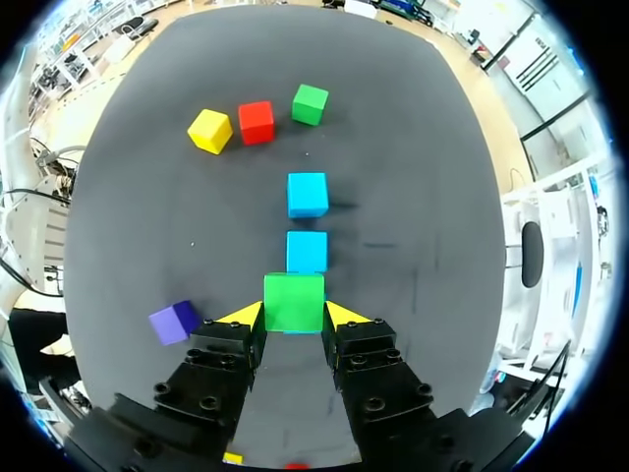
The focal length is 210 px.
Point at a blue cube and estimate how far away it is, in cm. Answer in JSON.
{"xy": [309, 186], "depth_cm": 16.0}
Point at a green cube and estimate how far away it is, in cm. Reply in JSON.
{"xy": [293, 295], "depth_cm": 9.7}
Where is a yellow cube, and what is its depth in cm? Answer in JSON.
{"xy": [210, 132], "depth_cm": 15.9}
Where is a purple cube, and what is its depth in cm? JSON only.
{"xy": [173, 324], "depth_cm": 13.2}
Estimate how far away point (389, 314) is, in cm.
18.0
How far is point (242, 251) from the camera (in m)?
0.176
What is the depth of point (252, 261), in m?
0.176
